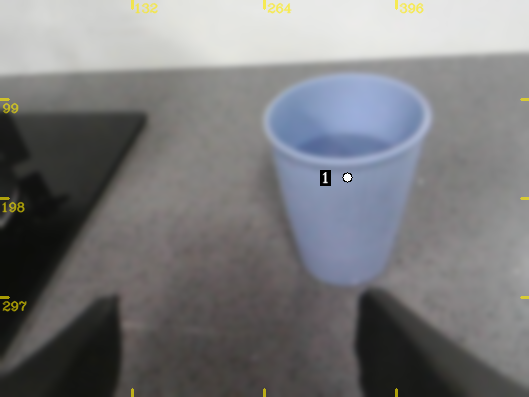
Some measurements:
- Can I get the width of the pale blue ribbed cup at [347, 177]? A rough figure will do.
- 73 mm
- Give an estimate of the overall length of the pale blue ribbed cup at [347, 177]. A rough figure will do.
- 117 mm
